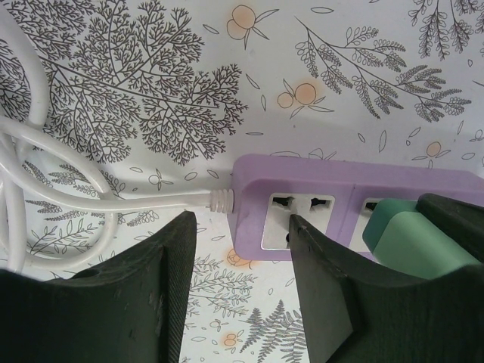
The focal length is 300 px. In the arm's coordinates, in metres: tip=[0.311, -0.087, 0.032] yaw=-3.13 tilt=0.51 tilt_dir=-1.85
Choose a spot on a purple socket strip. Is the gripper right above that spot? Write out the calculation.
Purple socket strip: at (302, 177)
Going straight down, the gripper lands at: (241, 219)
Offset right in the picture ≈ 0.029 m
Offset up in the picture ≈ 0.023 m
Picture right, in the arm's axes = (cos(yaw), sin(yaw)) = (cos(-3.13), sin(-3.13)) = (-1.000, -0.012)
Picture up, in the arm's axes = (-sin(yaw), cos(yaw)) = (0.012, -1.000)
Move = offset right · picture right + offset up · picture up = 0.029 · (-1.000, -0.012) + 0.023 · (0.012, -1.000) = (-0.029, -0.023) m
New position = tip + move = (0.311, -0.087) + (-0.029, -0.023) = (0.282, -0.110) m
Distance to move = √((-0.029)² + (-0.023)²) = 0.037 m
Lined up (within 0.02 m)? 0.037 ≥ 0.02, so no
